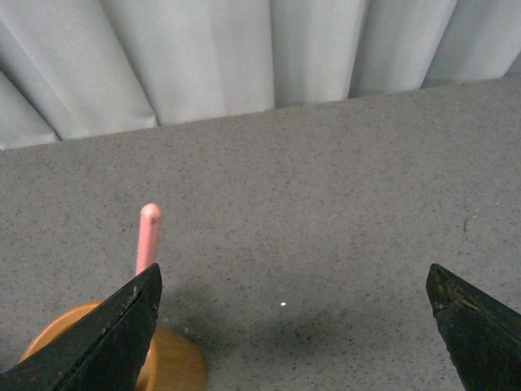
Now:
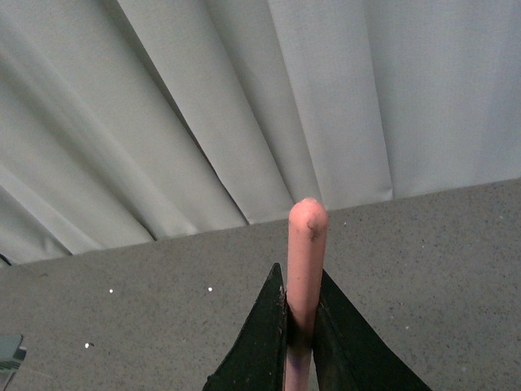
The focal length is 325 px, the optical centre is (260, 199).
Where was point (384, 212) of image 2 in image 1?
[143, 138]
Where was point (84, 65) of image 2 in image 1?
out of view
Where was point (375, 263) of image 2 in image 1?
[120, 188]
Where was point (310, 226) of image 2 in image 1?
moved
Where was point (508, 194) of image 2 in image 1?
[249, 124]
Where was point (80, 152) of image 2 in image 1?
out of view
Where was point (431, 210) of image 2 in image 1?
[185, 137]
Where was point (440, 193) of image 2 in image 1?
[197, 122]
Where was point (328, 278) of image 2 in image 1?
on the gripper
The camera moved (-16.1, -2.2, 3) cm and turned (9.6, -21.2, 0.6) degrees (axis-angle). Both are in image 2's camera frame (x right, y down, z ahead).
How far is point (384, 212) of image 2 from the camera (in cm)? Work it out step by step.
In image 1: (143, 138)
Lens distortion: small
Without the rotation = (143, 138) rotated by (-9.6, 21.2, -0.6) degrees = (269, 196)
Parallax in x = 269 - 384 = -115 px
Pixels from centre = 269 - 260 = 9 px
Depth = (focal length * move right - pixels from centre * move ahead) / parallax = (325 * (-16.1) - 9 * 3) / (-115) = (-5232.5 - 27) / (-115) = -5259.5 / (-115) = 45.7 cm
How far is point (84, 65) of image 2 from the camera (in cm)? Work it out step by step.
In image 1: out of view, so can't triangulate
Depth by eye ≈ 33.8 cm
